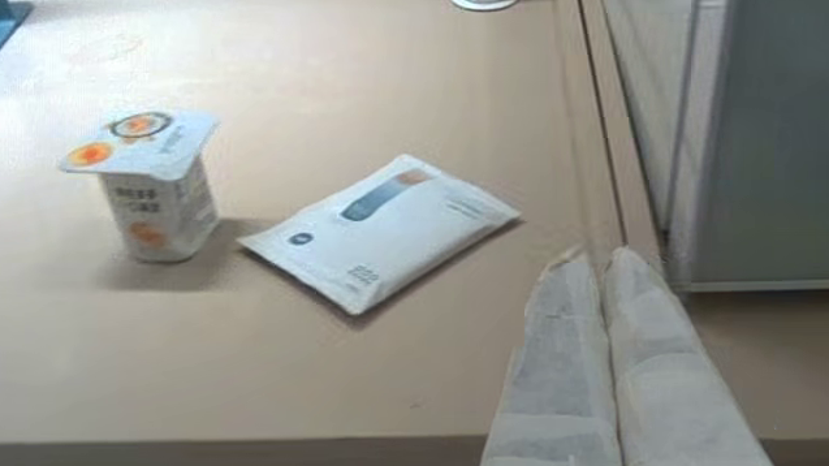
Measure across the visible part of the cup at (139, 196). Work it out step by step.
Real size ≈ 7.7 cm
Opposite edges: (137, 114), (141, 261)
Apparent size = √((141 - 137)² + (261 - 114)²) = 147 px
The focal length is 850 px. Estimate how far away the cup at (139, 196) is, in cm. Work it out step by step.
Distance from the camera = focal length · real size / apparent size = 850 · 7.7 / 147 = 44.5 cm
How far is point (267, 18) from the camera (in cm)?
70.2
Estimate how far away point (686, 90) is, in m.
0.390
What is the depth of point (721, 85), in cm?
34.1
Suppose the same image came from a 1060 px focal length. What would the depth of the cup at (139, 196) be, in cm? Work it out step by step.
Distance from the camera = focal length · real size / apparent size = 1060 · 7.7 / 147 = 55.5 cm
